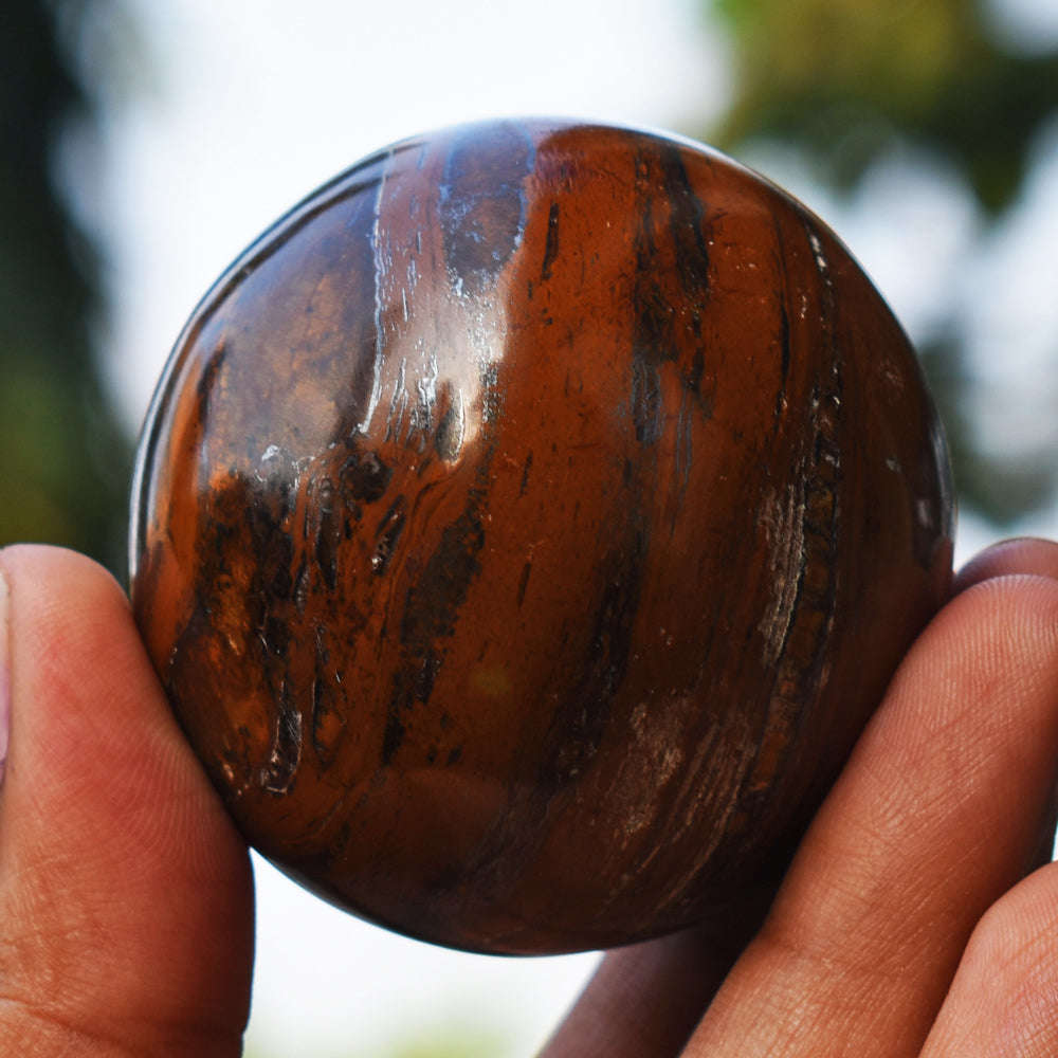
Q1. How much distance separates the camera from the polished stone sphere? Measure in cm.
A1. 13.4 centimeters.

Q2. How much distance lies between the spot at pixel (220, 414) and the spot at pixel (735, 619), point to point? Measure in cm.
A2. 4.1 centimeters.

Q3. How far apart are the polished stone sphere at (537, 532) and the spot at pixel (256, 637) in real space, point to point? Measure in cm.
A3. 2.3 centimeters.

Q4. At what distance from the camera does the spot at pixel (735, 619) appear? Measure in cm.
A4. 13.7 centimeters.

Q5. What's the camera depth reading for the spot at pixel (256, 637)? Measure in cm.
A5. 14.1 centimeters.

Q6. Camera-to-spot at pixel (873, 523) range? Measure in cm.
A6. 14.3 centimeters.

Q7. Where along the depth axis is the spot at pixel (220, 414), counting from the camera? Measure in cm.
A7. 14.4 centimeters.

